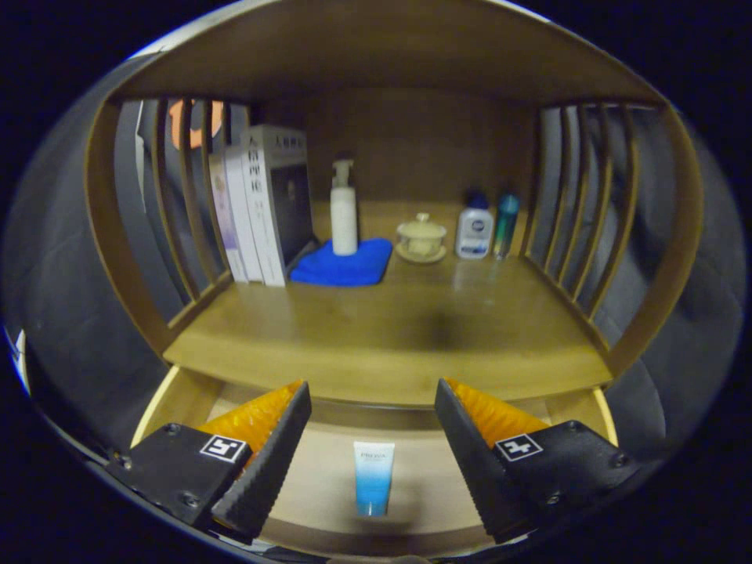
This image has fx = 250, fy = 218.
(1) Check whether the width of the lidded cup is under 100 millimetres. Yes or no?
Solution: yes
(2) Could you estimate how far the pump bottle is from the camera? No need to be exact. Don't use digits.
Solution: four hundred two millimetres
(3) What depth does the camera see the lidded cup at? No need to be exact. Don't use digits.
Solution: three hundred eighty-eight millimetres
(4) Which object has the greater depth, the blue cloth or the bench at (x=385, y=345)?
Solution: the blue cloth
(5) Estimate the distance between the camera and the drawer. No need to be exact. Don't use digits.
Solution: two hundred ten millimetres
